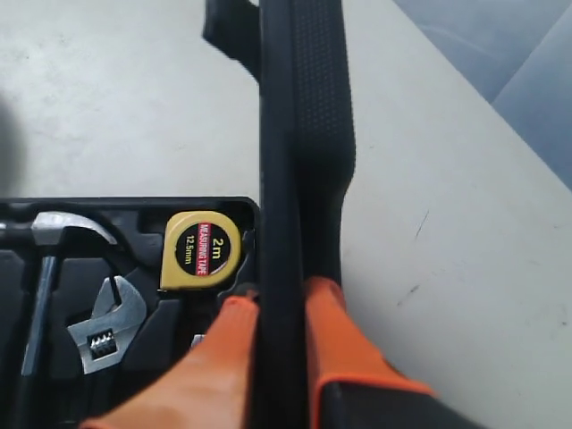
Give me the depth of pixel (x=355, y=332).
9.0 cm
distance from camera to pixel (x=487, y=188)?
40.4 cm
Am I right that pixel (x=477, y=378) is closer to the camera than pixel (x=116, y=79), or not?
yes
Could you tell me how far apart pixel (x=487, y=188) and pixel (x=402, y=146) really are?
8.5 cm
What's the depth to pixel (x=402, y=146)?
41.9 cm
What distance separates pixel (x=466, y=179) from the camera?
40.7 cm
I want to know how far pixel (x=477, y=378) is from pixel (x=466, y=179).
17.1 cm
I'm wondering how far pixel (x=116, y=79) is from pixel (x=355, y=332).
41.4 cm
